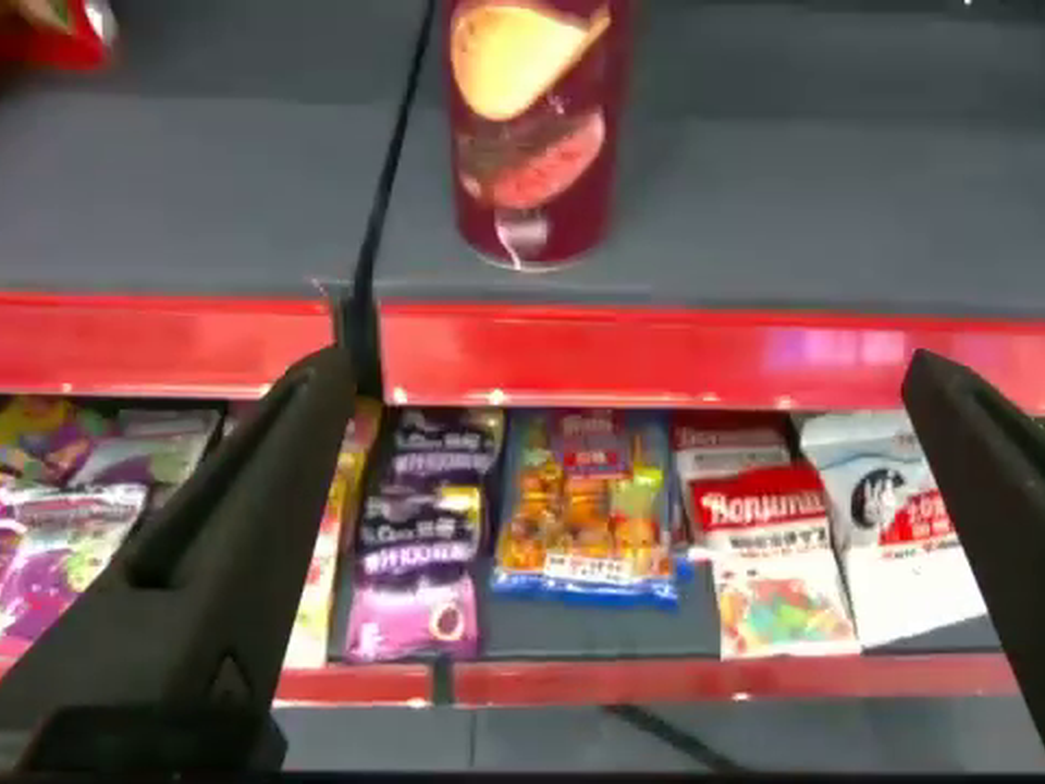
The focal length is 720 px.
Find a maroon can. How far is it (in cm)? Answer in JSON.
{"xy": [527, 131], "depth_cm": 23.7}
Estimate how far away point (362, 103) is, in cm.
35.3
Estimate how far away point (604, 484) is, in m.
0.65
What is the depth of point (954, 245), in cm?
31.2
